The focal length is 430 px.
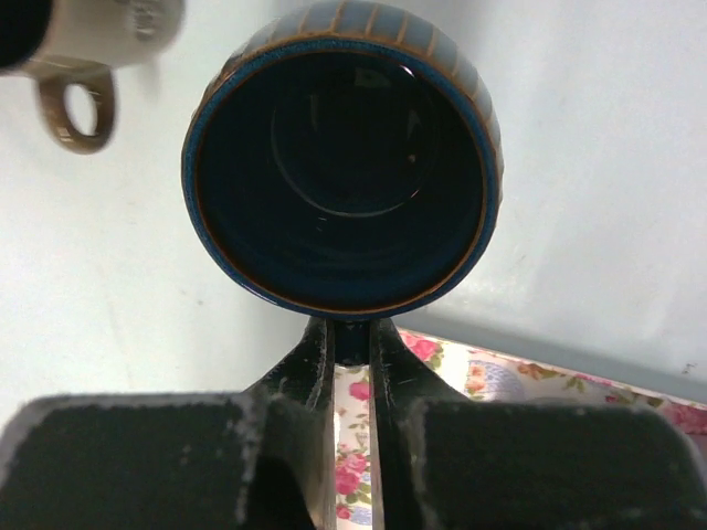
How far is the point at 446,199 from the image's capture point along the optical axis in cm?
12.7

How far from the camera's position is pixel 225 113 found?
0.355ft

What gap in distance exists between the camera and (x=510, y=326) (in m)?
0.232

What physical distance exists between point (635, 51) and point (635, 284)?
106mm

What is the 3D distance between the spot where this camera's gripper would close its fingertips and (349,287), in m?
0.026

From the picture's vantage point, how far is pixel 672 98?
0.179 metres

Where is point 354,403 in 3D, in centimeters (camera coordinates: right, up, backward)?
(-0.3, -8.4, -26.8)

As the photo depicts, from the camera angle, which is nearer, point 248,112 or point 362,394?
point 248,112

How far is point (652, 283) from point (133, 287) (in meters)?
0.292

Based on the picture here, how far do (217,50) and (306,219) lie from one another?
0.410 ft

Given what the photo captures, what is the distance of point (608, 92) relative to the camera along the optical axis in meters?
0.183

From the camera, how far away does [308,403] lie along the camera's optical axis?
0.072 metres

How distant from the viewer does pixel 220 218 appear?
11.7 centimetres

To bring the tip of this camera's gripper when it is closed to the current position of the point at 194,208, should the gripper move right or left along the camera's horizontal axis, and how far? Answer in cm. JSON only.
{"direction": "left", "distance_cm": 4.0}

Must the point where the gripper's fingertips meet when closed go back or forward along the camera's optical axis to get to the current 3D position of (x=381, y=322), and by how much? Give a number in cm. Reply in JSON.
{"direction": "back", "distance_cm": 2.6}

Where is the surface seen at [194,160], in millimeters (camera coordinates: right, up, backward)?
(-38, 25, -101)

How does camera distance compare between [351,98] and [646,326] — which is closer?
[351,98]

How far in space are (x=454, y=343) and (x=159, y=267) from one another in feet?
0.588

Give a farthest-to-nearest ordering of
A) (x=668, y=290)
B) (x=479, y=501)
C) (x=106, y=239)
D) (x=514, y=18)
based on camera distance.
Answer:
(x=106, y=239) > (x=668, y=290) > (x=514, y=18) > (x=479, y=501)

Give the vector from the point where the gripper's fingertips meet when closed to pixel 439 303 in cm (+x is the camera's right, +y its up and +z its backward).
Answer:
(4.5, -0.2, -8.5)

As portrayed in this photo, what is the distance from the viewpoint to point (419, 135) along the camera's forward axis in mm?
133

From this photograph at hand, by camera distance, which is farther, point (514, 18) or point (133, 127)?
point (133, 127)

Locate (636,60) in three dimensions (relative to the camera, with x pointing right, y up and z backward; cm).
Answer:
(11.5, 8.6, -17.7)

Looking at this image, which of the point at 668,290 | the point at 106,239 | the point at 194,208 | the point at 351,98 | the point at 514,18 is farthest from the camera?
the point at 106,239

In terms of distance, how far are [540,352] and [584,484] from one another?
222mm

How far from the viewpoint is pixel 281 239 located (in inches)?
5.15
